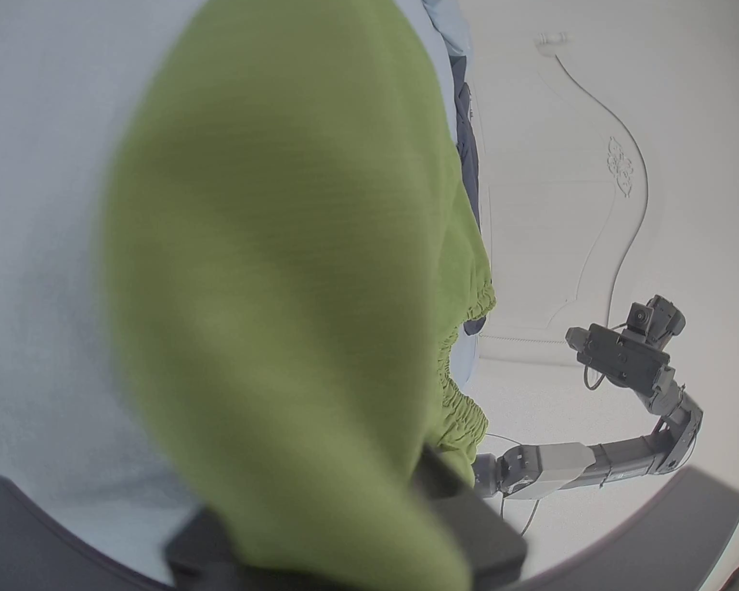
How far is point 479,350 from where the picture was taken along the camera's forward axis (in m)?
0.837

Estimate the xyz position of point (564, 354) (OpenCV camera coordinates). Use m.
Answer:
(0.641, 0.198, 0.699)

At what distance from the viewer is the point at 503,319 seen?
31.67 inches

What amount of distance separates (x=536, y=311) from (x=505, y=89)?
89.4cm

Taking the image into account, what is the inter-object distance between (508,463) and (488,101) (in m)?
1.204

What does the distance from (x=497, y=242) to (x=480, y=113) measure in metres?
0.553

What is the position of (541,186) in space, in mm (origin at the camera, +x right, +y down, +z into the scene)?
(612, -370, 738)

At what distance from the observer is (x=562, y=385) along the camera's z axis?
2.275ft

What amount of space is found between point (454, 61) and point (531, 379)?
0.974 meters

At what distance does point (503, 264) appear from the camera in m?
0.809

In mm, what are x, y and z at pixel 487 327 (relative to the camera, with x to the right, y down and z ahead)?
(418, 115, 844)

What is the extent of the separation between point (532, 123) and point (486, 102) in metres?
0.216

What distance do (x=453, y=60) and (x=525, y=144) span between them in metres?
0.456

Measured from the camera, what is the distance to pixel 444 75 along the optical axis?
0.396 m

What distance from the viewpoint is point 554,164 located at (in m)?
0.709

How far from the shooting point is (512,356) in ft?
2.574

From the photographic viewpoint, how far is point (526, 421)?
0.738 metres

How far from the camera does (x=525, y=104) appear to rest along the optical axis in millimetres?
741
